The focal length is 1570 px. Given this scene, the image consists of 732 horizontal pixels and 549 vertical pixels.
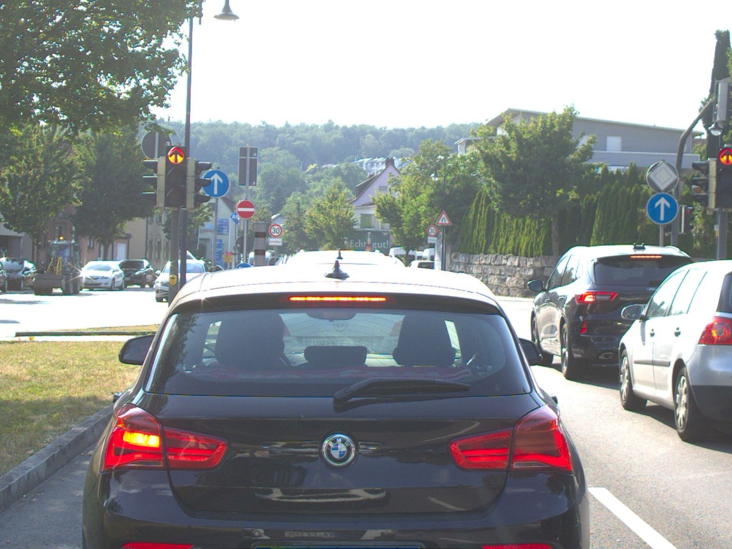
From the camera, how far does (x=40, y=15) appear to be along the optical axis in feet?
50.1

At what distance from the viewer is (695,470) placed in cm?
1106

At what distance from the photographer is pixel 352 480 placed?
4861mm

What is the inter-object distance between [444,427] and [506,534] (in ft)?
1.22

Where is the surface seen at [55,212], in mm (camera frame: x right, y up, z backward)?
(-15246, 3005, -76717)

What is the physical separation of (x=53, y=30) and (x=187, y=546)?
12.7 m

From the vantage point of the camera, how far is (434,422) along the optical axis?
4890mm

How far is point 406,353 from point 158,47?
14.4 m

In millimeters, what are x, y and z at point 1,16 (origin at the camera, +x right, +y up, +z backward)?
(-3471, 2440, -14867)

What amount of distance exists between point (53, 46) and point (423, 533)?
41.9ft

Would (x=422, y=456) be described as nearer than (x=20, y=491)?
Yes

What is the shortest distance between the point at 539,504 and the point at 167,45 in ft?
49.1

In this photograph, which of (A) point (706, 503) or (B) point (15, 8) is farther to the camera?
(B) point (15, 8)

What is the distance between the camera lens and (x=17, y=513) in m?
8.85

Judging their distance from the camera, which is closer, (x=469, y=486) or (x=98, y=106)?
(x=469, y=486)

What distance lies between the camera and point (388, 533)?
15.9 feet

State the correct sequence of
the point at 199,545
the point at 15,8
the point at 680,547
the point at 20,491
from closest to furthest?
1. the point at 199,545
2. the point at 680,547
3. the point at 20,491
4. the point at 15,8

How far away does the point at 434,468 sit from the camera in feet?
16.1

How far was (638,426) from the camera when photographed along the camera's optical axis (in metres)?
13.8

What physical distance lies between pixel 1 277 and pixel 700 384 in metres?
56.0

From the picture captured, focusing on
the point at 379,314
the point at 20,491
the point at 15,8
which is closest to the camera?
the point at 379,314

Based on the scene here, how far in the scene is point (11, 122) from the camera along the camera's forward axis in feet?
61.8

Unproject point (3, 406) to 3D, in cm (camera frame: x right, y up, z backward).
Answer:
(-320, -116, -1381)
